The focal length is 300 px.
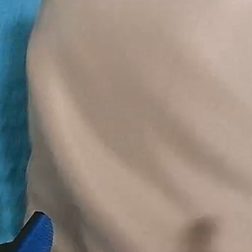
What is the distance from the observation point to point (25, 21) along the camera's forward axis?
250 mm

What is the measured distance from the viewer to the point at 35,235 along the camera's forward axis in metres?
0.100

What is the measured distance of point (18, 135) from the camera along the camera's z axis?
213 millimetres

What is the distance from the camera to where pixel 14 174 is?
0.202 m
